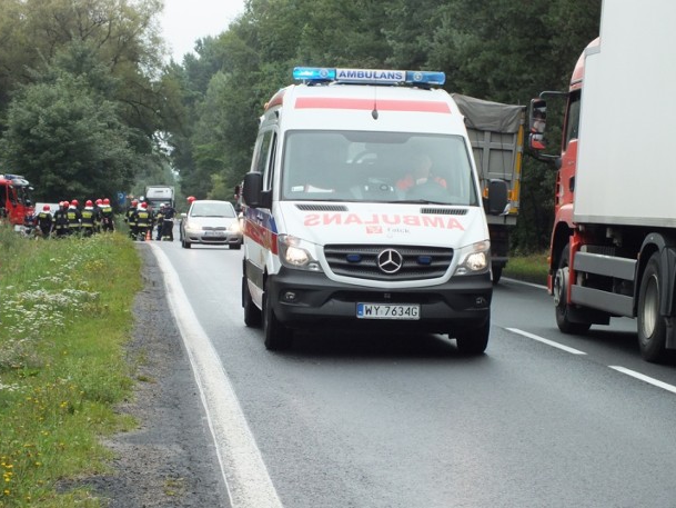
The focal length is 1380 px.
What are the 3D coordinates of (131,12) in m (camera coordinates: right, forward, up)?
(-11.89, 79.26, 13.88)

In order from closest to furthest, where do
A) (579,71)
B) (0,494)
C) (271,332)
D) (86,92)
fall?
(0,494), (271,332), (579,71), (86,92)

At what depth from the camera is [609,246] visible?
14528mm

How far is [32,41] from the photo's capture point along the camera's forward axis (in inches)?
3052

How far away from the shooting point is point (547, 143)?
3212 centimetres

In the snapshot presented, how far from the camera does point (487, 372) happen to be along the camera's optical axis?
38.1 feet

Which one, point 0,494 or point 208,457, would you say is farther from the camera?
point 208,457

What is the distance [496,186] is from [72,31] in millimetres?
68521

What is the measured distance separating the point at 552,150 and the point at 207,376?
22.1 m

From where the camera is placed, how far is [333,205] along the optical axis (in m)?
12.8

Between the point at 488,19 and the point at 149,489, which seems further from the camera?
the point at 488,19

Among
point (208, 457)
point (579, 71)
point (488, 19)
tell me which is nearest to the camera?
point (208, 457)

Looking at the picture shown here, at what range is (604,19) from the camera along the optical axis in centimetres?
1384

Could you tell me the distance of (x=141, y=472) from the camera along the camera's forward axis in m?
6.99

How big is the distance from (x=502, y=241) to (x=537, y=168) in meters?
10.3

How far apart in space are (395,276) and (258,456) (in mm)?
4816

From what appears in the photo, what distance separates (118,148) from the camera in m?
63.9

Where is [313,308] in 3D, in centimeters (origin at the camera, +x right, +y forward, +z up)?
(-22, 1219, -48)

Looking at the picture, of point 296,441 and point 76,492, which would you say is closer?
point 76,492

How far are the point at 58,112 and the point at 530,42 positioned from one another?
3073cm

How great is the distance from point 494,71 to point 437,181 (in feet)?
77.4

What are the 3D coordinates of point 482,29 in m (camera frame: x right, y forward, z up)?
(3.99, 38.06, 6.20)

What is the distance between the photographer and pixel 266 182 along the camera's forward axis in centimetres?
1410
